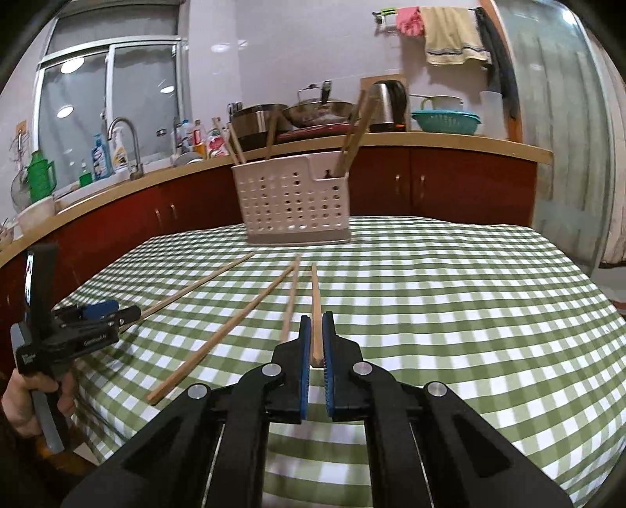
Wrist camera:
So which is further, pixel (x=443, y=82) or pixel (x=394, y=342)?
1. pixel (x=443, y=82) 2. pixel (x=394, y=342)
1.
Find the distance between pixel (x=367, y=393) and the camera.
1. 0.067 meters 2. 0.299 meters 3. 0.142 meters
1.
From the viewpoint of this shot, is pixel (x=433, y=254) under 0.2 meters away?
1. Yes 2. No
2.
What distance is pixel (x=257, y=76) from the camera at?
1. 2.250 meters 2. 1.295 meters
2.
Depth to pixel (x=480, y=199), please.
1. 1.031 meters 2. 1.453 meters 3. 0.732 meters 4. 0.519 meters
4.
